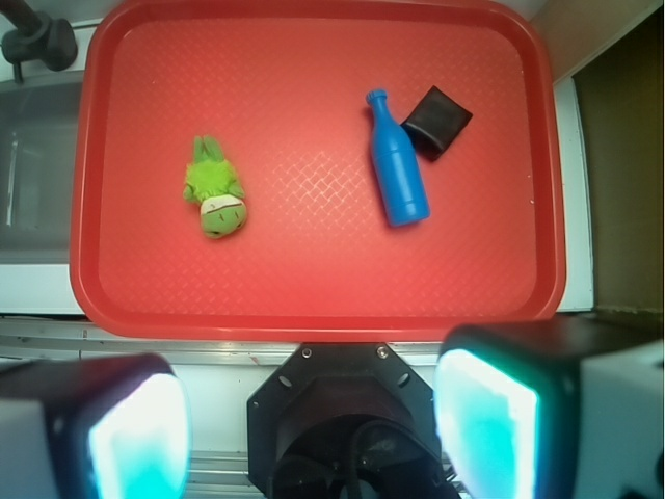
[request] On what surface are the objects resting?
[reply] A red tray
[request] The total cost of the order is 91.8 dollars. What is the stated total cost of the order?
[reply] 91.8 dollars
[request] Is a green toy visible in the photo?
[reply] Yes, it is.
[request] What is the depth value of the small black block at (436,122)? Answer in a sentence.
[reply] The small black block at (436,122) lies at roughly 26.2 cm from the camera.
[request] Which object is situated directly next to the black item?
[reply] The blue bottle is next to the black item.
